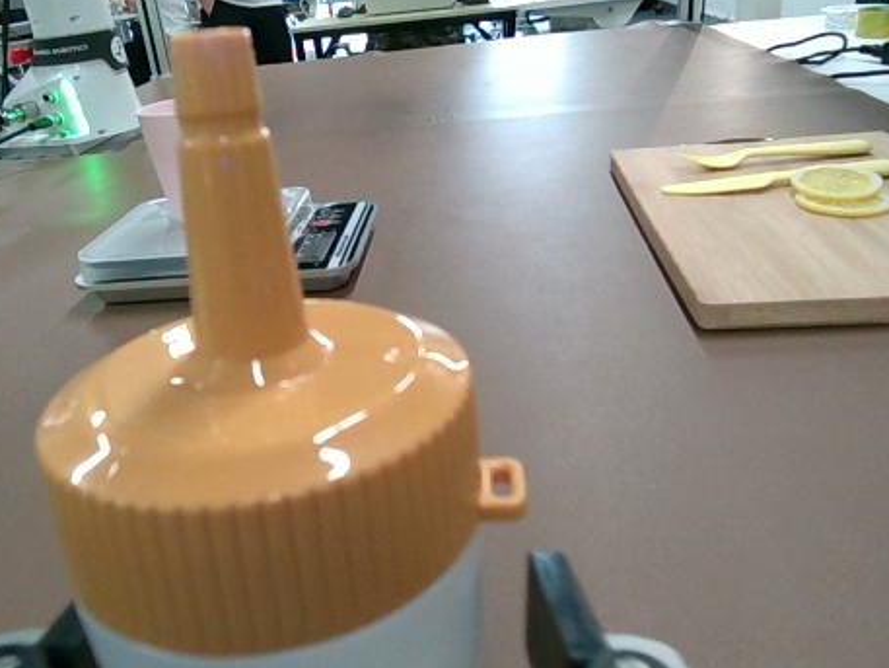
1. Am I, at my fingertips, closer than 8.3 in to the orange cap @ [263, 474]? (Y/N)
Y
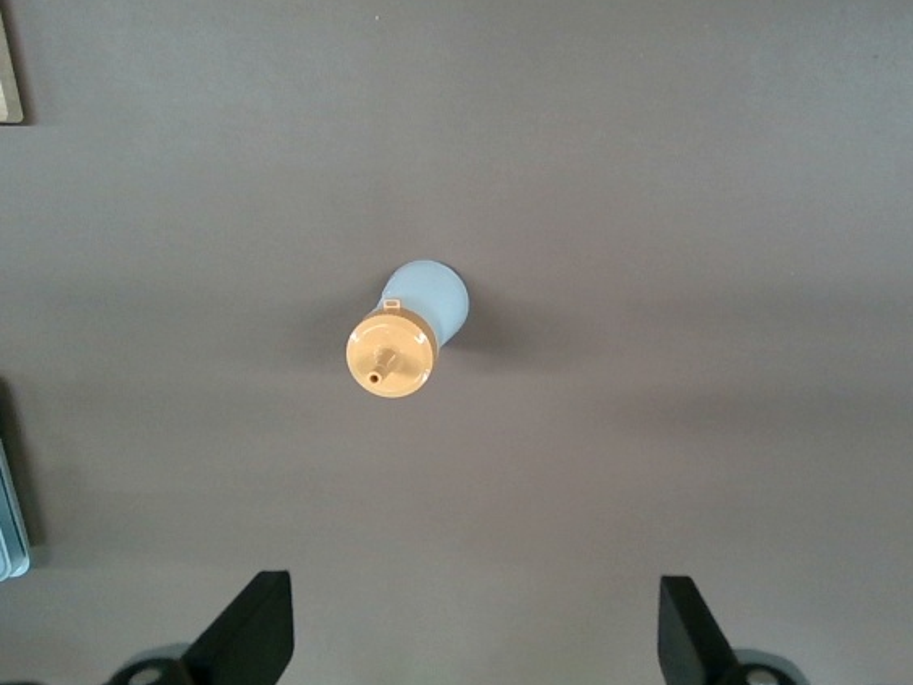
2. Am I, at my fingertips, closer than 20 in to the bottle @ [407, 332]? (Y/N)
Y
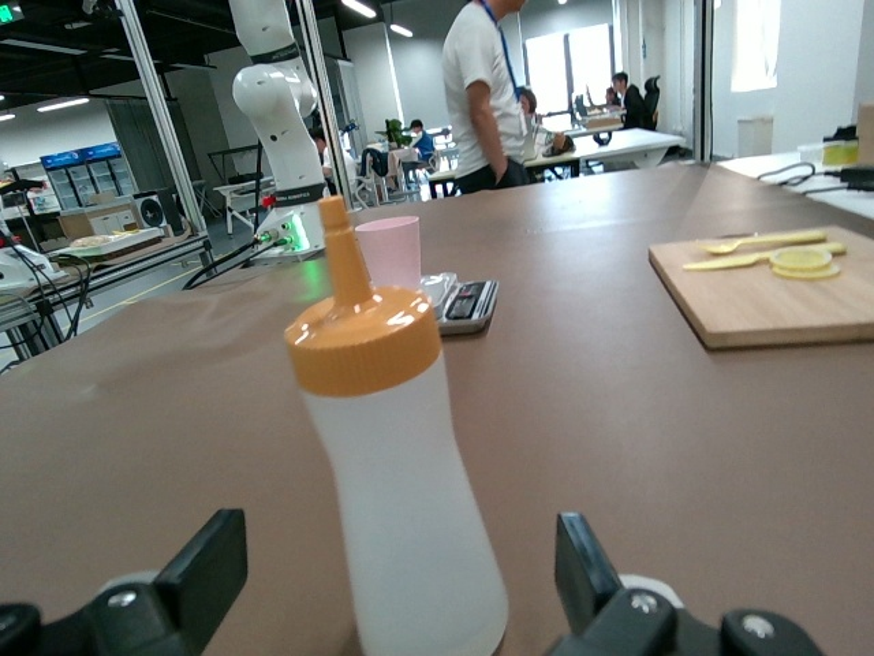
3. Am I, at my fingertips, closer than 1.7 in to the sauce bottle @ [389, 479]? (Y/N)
Y
